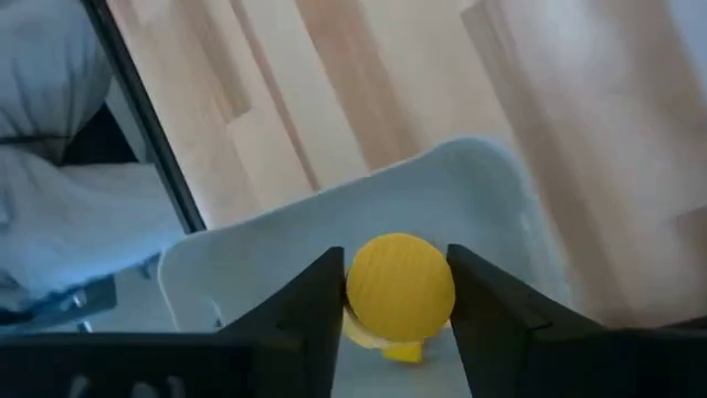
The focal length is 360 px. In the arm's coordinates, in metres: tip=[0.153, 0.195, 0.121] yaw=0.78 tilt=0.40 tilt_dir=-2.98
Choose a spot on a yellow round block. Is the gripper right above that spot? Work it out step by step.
Yellow round block: pixel (400, 284)
Spot straight below the gripper: (393, 263)
Gap right in the picture ~ 0.006 m
Gap up in the picture ~ 0.000 m
Picture right, in the arm's axes = (cos(yaw), sin(yaw)) = (cos(0.78), sin(0.78)) = (0.711, 0.703)
Picture up, in the arm's axes = (-sin(yaw), cos(yaw)) = (-0.703, 0.711)
Move = gap right * picture right + gap up * picture up = 0.006 * (0.711, 0.703) + 0.000 * (-0.703, 0.711) = (0.004, 0.004) m
New position = tip + move = (0.153, 0.195) + (0.004, 0.004) = (0.157, 0.199) m
Length of the move = sqrt(0.004**2 + 0.004**2) = 0.006 m
Lined up (within 0.02 m)? 0.006 < 0.02, so yes
